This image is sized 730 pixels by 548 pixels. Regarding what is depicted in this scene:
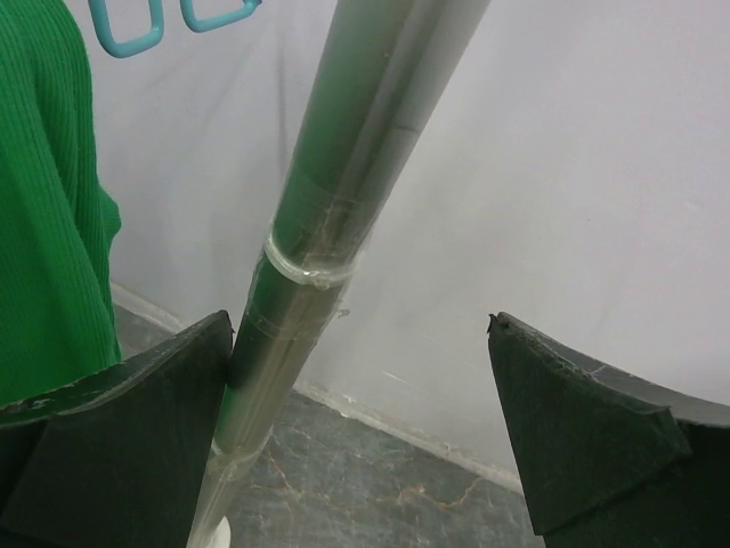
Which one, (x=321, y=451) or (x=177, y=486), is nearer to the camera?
(x=177, y=486)

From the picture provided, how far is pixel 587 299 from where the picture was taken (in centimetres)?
31.3

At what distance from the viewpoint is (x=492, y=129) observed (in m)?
0.26

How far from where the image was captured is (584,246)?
28.8 centimetres

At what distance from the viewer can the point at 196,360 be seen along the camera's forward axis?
0.382ft

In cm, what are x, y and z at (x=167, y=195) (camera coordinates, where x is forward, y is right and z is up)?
(37.4, -16.7, 6.7)

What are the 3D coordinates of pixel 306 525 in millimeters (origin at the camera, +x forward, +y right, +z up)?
(398, -53, -225)

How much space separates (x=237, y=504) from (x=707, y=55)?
0.45 m

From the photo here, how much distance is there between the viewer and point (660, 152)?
0.24 metres

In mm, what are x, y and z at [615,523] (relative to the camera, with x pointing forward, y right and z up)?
(79, 45, -44)

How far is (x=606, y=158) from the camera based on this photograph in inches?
9.90

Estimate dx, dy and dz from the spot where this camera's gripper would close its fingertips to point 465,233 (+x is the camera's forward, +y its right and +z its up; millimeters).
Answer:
(157, 71, 46)

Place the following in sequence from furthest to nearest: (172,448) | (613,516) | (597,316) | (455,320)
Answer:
(455,320)
(597,316)
(172,448)
(613,516)

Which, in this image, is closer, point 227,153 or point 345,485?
point 227,153

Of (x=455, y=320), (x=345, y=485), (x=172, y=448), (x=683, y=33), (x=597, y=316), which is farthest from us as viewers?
(x=345, y=485)

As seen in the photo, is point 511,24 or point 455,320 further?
point 455,320

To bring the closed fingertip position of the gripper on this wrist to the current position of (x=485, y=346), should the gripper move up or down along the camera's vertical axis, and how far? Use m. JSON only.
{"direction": "down", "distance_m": 0.042}

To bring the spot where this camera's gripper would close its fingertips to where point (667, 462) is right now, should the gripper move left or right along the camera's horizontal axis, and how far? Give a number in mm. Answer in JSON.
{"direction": "right", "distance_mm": 45}

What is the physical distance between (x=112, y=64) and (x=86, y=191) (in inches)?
8.67

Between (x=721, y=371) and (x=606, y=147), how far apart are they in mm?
202

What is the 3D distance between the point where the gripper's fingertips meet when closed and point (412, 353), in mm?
257

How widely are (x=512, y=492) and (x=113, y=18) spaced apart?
55.7cm

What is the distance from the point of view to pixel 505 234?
29.8 centimetres

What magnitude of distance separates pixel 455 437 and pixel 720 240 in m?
0.30

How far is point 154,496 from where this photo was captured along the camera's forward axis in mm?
93

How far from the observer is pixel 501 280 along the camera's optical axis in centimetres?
32.2

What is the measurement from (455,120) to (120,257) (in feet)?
1.19
